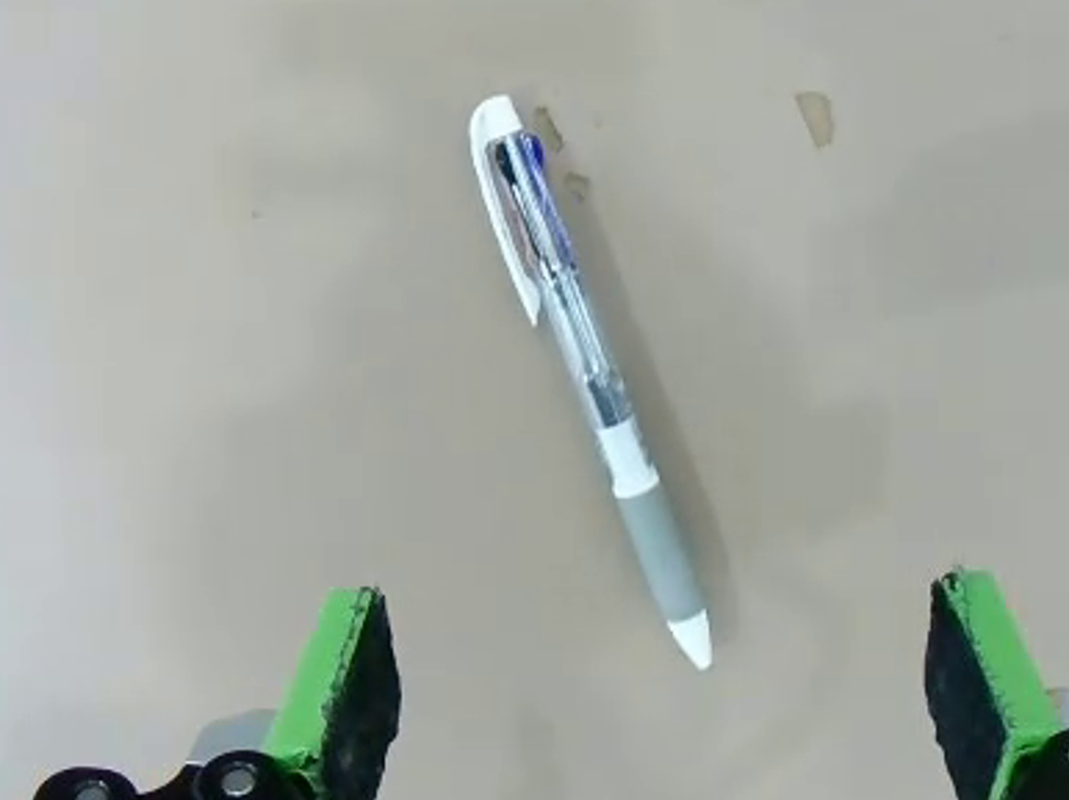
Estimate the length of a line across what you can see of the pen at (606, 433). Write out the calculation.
Actual size ≈ 13.8 cm
Edges: (485, 100), (687, 654)
Apparent size = √((687 - 485)² + (654 - 100)²) = 590 px
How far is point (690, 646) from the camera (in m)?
0.236
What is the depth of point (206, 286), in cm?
22.7
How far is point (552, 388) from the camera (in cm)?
22.9
